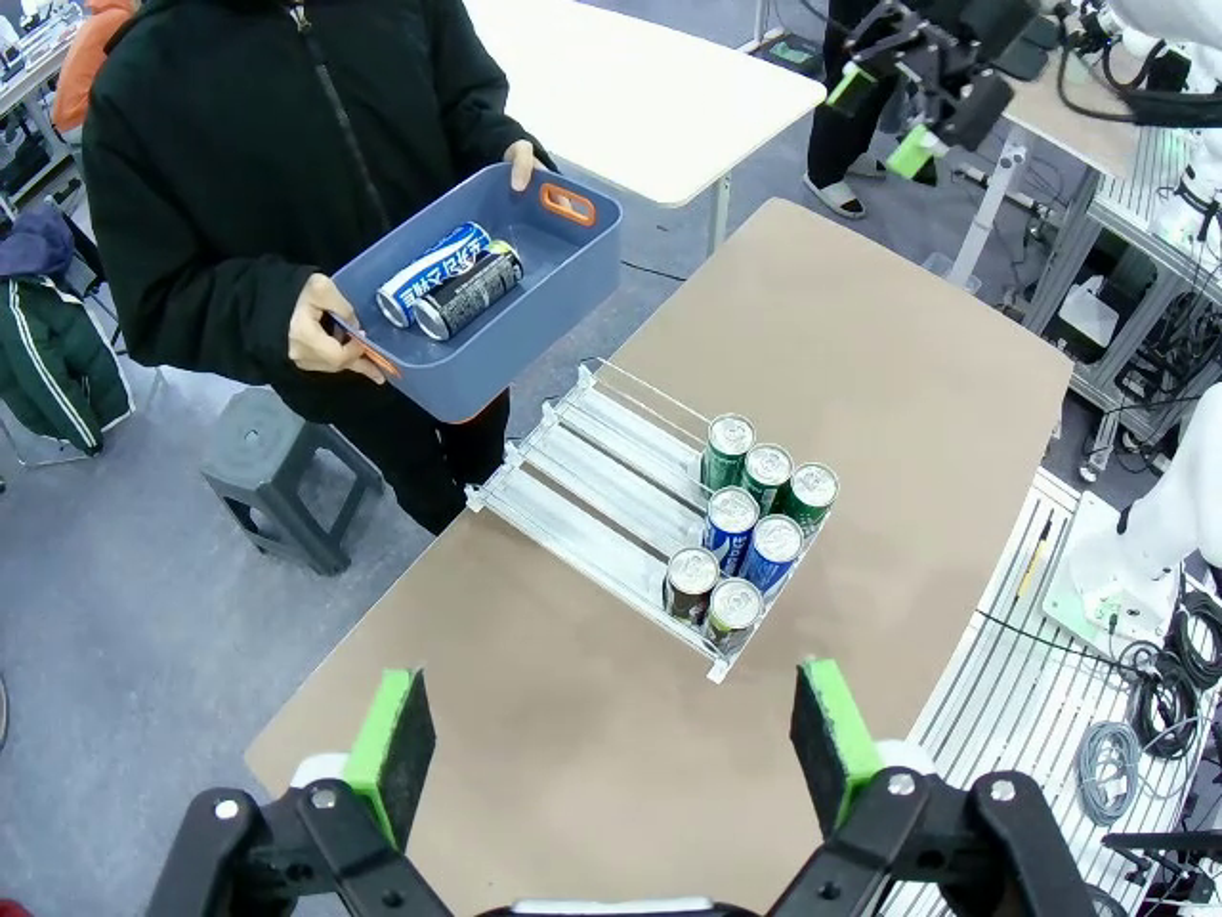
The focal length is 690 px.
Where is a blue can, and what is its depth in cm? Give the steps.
Pixel: (774, 553)
Edges: (751, 547), (794, 564)
Apparent size = sqrt((794 - 751)^2 + (564 - 547)^2) = 46 px
Physical size ≈ 4.6 cm
Depth = focal length * physical size / apparent size = 690 * 4.6 / 46 = 69.0 cm
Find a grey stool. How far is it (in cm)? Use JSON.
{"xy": [260, 453], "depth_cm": 146.0}
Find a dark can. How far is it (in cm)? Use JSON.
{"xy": [464, 297], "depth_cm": 66.5}
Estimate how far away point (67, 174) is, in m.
3.14
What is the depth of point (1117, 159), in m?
1.26
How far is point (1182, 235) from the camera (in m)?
1.26
